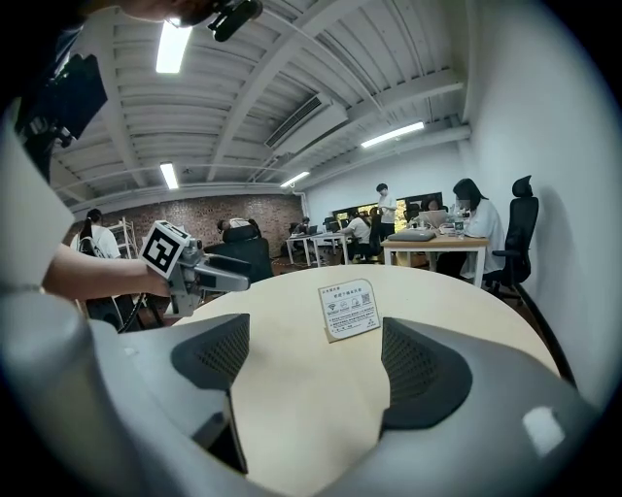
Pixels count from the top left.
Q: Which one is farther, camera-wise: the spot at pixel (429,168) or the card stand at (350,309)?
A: The spot at pixel (429,168) is further.
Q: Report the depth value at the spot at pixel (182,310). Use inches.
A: I'd say 7.7 inches.
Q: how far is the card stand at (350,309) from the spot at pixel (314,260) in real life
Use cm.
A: About 372.2 centimeters apart.
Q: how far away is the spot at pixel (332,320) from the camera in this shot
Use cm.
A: Looks like 28.4 centimeters.
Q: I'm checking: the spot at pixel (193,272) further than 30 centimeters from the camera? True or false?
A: False
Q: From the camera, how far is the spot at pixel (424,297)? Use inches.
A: Its depth is about 13.5 inches.
